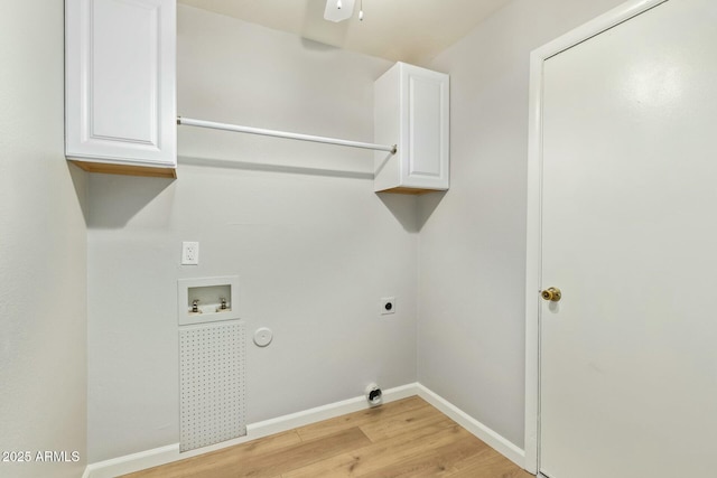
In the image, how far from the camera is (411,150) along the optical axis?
2.02 m

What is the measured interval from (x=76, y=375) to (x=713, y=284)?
2476 millimetres

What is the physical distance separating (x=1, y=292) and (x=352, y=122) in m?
1.90

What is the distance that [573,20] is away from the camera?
1.43 m

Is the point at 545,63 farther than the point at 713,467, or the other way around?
the point at 545,63

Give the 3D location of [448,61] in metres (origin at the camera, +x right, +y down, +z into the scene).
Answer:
(0.61, -1.21, 2.14)

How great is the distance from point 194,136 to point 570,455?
248cm

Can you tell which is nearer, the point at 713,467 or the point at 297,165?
the point at 713,467

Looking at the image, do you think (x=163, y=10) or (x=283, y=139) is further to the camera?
(x=283, y=139)

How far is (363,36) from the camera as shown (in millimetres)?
2016

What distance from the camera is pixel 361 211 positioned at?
2205 mm

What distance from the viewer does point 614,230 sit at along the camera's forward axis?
1.29 metres

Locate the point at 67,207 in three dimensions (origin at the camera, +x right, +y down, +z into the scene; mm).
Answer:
(-1176, -127, 1270)

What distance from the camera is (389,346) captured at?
91.3 inches

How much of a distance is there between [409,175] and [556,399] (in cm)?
142

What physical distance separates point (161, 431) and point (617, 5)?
2909mm

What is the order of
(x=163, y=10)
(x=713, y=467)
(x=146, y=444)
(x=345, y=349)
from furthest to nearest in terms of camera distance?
(x=345, y=349) → (x=146, y=444) → (x=163, y=10) → (x=713, y=467)

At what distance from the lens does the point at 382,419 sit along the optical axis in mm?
2086

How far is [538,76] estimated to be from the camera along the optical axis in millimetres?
1561

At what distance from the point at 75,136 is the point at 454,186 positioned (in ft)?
6.46

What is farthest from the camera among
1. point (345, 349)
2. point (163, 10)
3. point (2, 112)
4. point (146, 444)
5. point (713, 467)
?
point (345, 349)

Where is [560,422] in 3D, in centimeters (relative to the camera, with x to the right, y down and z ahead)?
(95, 87, 148)

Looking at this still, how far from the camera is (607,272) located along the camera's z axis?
1.32 m
